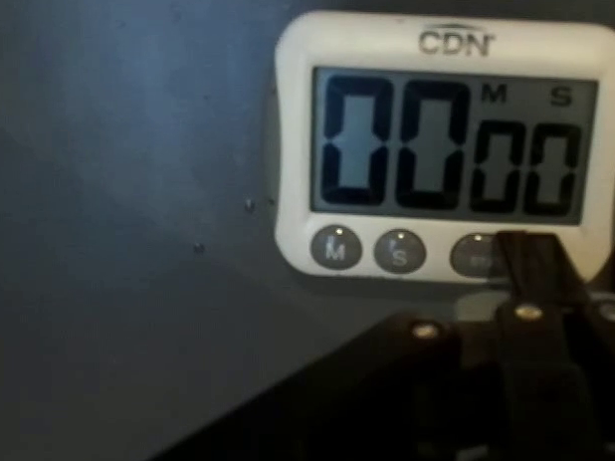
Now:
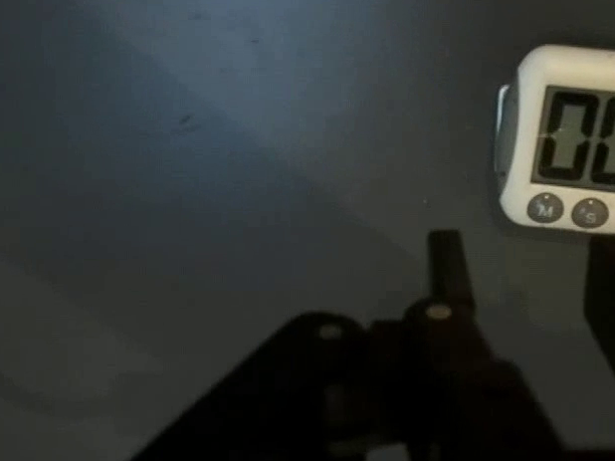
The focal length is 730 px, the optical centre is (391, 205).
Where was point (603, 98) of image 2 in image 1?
[398, 82]
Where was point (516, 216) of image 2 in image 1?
[300, 262]
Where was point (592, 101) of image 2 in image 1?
[383, 87]
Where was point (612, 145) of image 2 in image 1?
[420, 151]
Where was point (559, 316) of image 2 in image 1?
hidden
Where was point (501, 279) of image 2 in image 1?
[308, 352]
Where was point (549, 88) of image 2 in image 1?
[318, 71]
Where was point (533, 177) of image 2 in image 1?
[314, 204]
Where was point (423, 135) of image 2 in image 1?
[180, 153]
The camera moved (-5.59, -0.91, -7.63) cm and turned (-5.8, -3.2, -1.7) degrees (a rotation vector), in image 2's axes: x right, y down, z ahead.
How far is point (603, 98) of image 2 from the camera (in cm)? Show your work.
Same point in image 1: (398, 82)
Lens distortion: small
With the camera's turn undone = (398, 82) rotated by (5.8, 3.2, 1.7) degrees = (444, 5)
Parallax in x = 444 - 603 = -159 px
Pixels from centre = 444 - 391 = 53 px
Depth = (focal length · move right - pixels from centre · move ahead) / parallax = (730 · (-5.59) - 53 · (-7.63)) / (-159) = (-4080.7 - (-404.39)) / (-159) = -3676.31 / (-159) = 23.1 cm
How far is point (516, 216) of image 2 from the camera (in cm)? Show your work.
Same point in image 1: (300, 262)
Lens distortion: small
With the camera's turn undone = (300, 262) rotated by (5.8, 3.2, 1.7) degrees = (341, 186)
Parallax in x = 341 - 516 = -175 px
Pixels from centre = 341 - 391 = -50 px
Depth = (focal length · move right - pixels from centre · move ahead) / parallax = (730 · (-5.59) - (-50) · (-7.63)) / (-175) = (-4080.7 - 381.5) / (-175) = -4462.2 / (-175) = 25.5 cm
